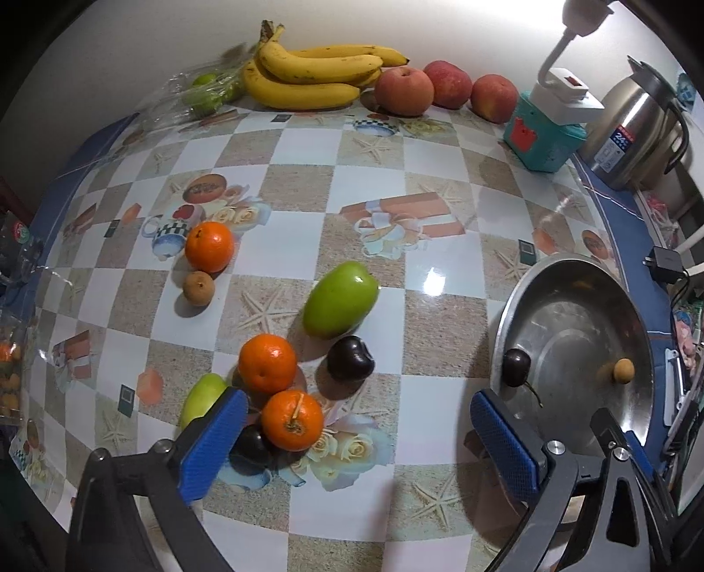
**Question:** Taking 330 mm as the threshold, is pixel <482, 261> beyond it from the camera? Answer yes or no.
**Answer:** no

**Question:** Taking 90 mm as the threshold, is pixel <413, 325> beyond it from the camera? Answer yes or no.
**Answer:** yes

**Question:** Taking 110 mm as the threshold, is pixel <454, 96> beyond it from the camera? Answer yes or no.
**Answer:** yes

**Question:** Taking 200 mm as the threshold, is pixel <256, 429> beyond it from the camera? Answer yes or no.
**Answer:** no

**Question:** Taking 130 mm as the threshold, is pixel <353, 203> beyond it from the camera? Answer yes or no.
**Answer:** yes

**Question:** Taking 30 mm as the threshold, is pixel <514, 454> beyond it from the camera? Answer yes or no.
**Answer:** yes

